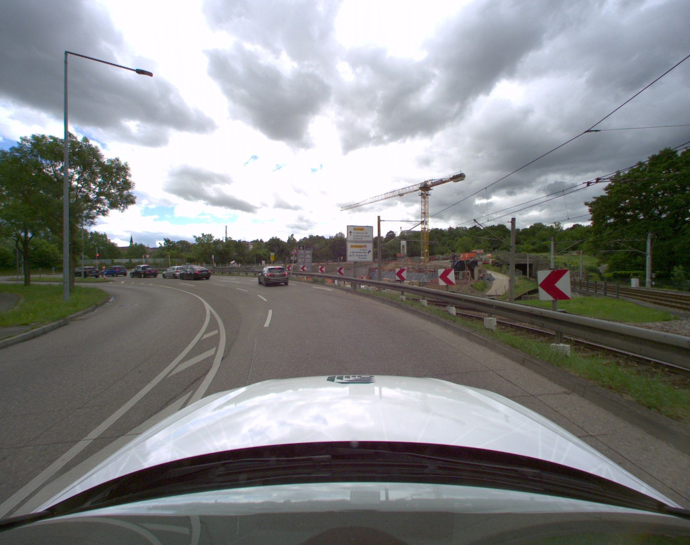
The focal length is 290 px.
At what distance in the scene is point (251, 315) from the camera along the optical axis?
9.34 metres

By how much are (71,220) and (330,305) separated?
15.8 meters

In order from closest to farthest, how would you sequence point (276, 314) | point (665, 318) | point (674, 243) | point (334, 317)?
point (334, 317) → point (276, 314) → point (665, 318) → point (674, 243)

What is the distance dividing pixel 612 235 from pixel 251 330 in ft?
182

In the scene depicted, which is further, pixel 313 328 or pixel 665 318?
pixel 665 318

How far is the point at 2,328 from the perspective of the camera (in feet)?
25.7

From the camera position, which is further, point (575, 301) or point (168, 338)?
point (575, 301)

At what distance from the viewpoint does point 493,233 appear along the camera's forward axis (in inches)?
784

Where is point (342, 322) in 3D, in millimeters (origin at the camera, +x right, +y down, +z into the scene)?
(-76, 1327, 7767)

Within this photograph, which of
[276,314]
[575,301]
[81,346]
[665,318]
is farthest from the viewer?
[575,301]

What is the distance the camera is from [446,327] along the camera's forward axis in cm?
677

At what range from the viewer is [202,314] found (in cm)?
997

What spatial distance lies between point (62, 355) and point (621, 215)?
207 ft

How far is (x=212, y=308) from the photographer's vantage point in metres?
11.2

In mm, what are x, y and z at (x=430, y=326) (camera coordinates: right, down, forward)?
(2046, 1270, 6967)

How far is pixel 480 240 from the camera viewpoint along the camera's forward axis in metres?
19.8

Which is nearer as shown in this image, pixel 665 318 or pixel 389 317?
pixel 389 317

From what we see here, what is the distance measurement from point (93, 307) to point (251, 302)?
660 cm

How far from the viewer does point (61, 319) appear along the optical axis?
926 cm

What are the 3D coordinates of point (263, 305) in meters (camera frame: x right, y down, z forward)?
(-3.28, 1.31, 11.66)

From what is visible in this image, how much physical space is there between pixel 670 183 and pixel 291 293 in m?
51.1

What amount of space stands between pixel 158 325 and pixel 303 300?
5.97 m

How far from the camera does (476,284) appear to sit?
58.7 metres
